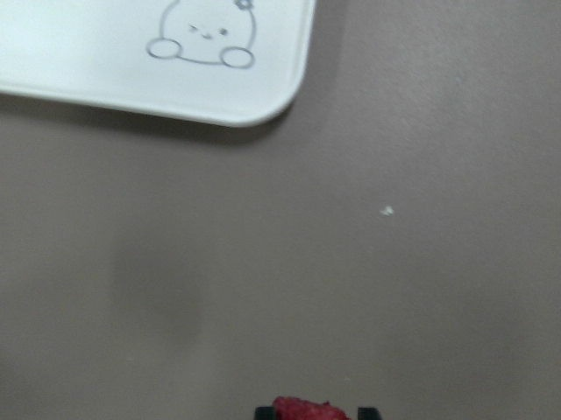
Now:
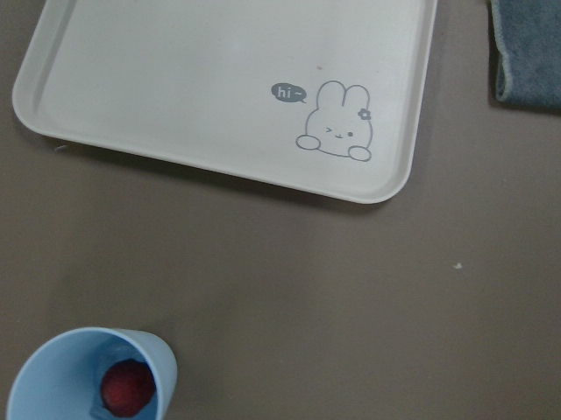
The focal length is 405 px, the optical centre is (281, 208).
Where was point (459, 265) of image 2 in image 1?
[389, 210]
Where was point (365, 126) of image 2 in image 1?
[244, 18]
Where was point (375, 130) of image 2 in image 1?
[259, 23]
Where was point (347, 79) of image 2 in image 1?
out of view
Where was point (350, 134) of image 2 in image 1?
[223, 31]
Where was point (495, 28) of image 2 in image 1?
out of view
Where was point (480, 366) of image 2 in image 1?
[418, 357]
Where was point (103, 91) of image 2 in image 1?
out of view
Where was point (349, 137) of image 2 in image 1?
[221, 36]
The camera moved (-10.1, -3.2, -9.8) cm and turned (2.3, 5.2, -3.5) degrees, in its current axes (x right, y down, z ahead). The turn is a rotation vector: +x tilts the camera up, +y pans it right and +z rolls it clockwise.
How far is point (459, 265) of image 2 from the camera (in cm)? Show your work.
Match in image 1: (389, 210)
Lens distortion: small
With the camera's turn undone = (389, 210) rotated by (-2.3, -5.2, 3.5) degrees = (350, 231)
Shift in x = 350 - 459 = -109 px
Pixels from centre = 350 - 281 = 69 px
Depth = (focal length * move right - pixels from centre * move ahead) / shift = (405 * (-10.1) - 69 * (-9.8)) / (-109) = (-4090.5 - (-676.2)) / (-109) = -3414.3 / (-109) = 31.3 cm
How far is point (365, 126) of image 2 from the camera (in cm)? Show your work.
Match in image 1: (244, 18)
Lens distortion: small
With the camera's turn undone = (244, 18) rotated by (-2.3, -5.2, 3.5) degrees = (219, 33)
Shift in x = 219 - 365 = -146 px
Pixels from centre = 219 - 281 = -62 px
Depth = (focal length * move right - pixels from centre * move ahead) / shift = (405 * (-10.1) - (-62) * (-9.8)) / (-146) = (-4090.5 - 607.6) / (-146) = -4698.1 / (-146) = 32.2 cm
